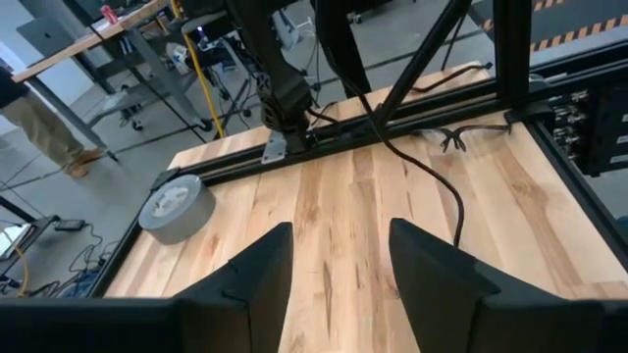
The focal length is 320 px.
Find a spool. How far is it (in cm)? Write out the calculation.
Pixel: (175, 214)
Edge pixels: (151, 233), (204, 186)
Span in the image = sqrt((204 - 151)^2 + (233 - 186)^2) = 71 px
True span: about 12.3 cm
Distance = focal length * true span / span in the image = 320 * 12.3 / 71 = 55.4 cm
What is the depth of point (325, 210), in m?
0.501
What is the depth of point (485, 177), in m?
0.429
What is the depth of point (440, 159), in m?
0.484
